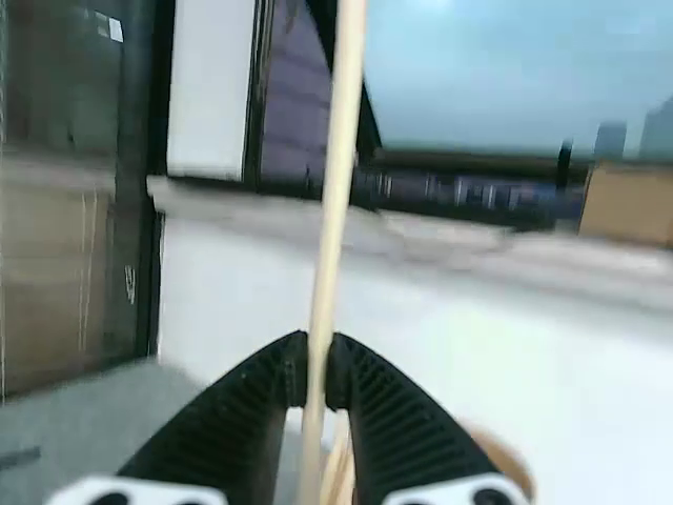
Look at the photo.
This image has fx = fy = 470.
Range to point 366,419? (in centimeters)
9.6 cm.
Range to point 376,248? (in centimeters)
43.4 cm.
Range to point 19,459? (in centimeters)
44.0 cm.
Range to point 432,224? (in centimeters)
39.3 cm.
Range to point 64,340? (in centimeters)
59.0 cm.
